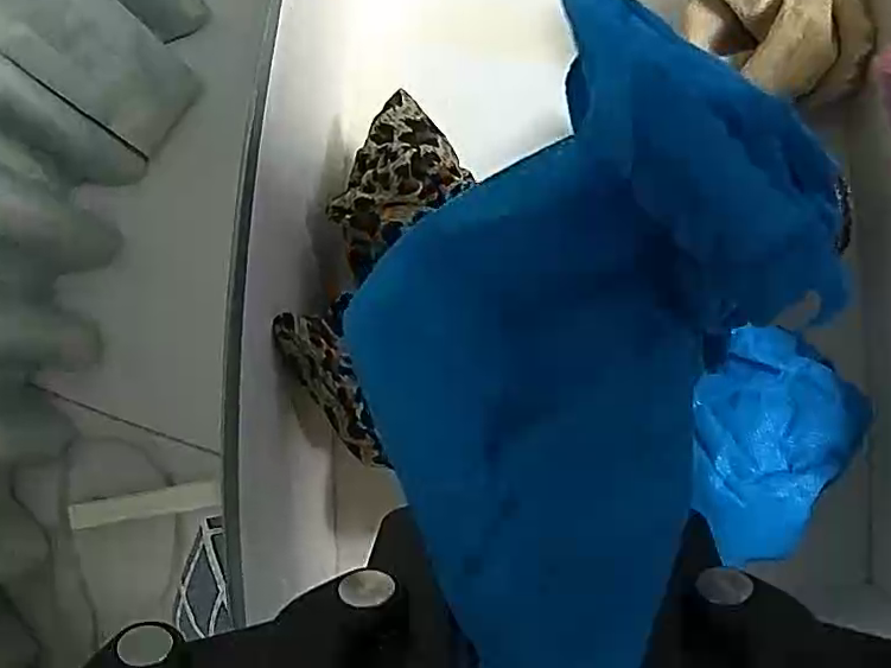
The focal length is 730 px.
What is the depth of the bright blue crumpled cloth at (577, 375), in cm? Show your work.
Physical size ~ 4.1 cm
Edge pixels: (377, 266), (693, 438)
Apparent size = sqrt((693 - 377)**2 + (438 - 266)**2) = 360 px
Distance from the camera = focal length * physical size / apparent size = 730 * 4.1 / 360 = 8.3 cm
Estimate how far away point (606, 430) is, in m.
0.077
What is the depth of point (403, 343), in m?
0.075
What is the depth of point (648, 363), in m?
0.079
